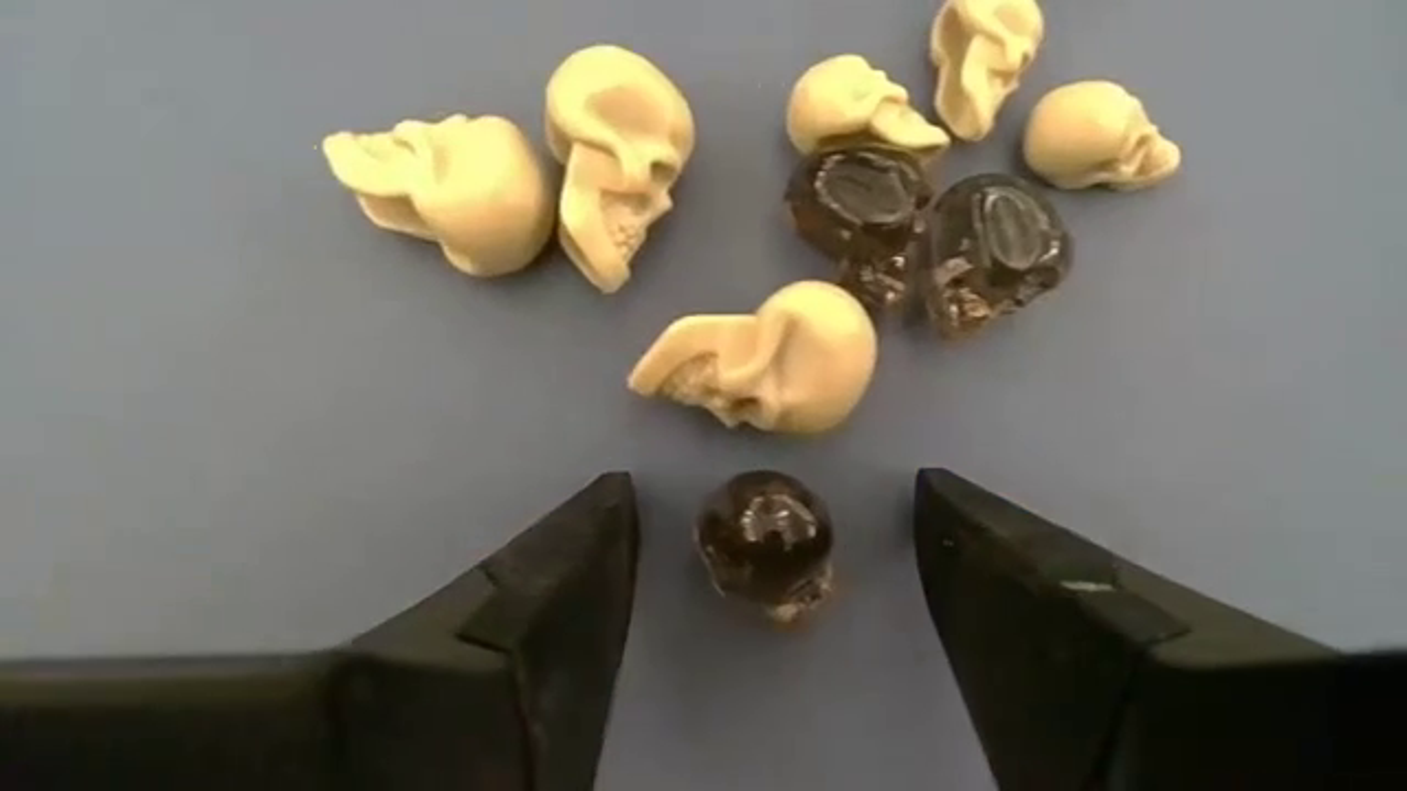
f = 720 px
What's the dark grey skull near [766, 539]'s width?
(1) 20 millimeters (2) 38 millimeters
1
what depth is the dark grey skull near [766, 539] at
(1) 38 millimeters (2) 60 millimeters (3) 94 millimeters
3
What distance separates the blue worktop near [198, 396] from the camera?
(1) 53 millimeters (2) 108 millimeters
2
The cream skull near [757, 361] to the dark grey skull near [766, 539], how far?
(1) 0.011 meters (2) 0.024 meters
2
